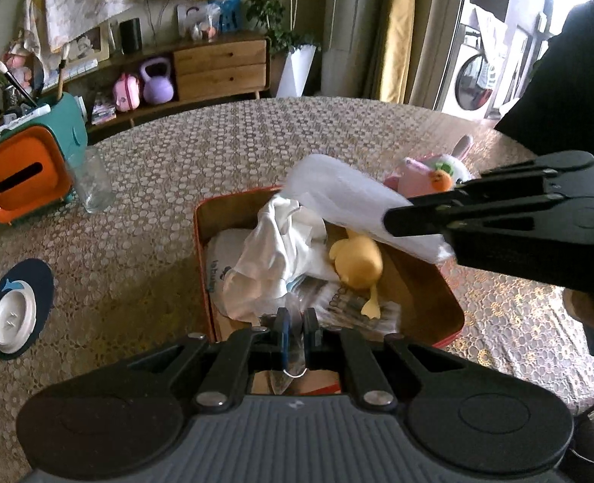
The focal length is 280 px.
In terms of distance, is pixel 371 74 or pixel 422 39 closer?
pixel 422 39

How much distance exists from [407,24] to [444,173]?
1539 millimetres

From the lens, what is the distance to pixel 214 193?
1.164ft

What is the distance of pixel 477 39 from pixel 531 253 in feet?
6.860

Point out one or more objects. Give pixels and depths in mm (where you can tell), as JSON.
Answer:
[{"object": "yellow duck toy", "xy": [357, 259], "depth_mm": 235}, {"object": "white cloth", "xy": [275, 252], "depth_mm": 232}, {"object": "white dish", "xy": [16, 313]}, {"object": "white translucent bag", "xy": [344, 195], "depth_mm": 186}, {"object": "empty glass", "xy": [93, 179]}, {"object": "orange tin box", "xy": [201, 259]}]

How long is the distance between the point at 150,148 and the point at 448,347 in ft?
1.682

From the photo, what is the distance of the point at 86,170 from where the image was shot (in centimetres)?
28.7

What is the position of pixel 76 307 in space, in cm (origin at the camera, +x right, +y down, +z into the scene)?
(-23.5, 6.9, 23.0)

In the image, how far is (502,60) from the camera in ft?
4.628

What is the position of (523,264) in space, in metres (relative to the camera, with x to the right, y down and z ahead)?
(0.092, 0.009, 0.089)

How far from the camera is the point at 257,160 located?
409mm

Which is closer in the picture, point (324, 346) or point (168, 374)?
point (168, 374)

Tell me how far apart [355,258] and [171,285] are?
178 mm

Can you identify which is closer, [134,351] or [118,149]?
[134,351]

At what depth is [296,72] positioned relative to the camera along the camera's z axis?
4.923 feet

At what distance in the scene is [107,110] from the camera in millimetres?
1175

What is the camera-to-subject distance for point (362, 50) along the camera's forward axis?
140.6 centimetres

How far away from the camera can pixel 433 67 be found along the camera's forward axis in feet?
4.376
